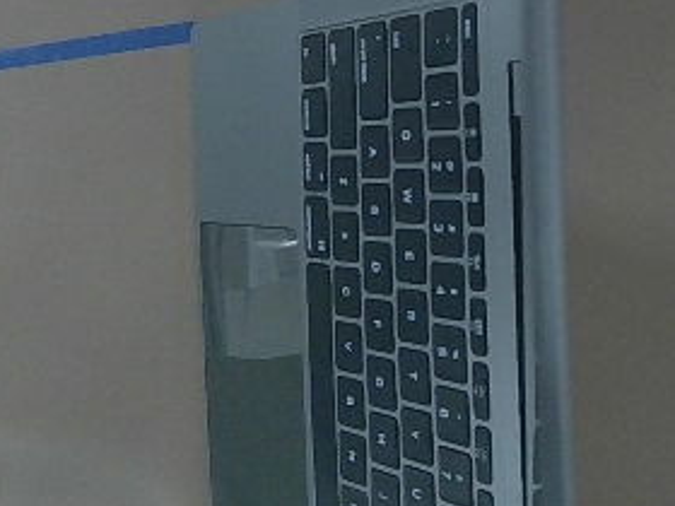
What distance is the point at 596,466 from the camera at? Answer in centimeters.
45.4 centimeters

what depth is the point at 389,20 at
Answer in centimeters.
39.6 centimeters

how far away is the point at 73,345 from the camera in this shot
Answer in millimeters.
588 millimeters

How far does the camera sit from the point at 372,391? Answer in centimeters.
41.6 centimeters

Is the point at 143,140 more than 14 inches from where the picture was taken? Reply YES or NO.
YES

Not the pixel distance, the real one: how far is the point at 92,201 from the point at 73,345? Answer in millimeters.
74 millimeters

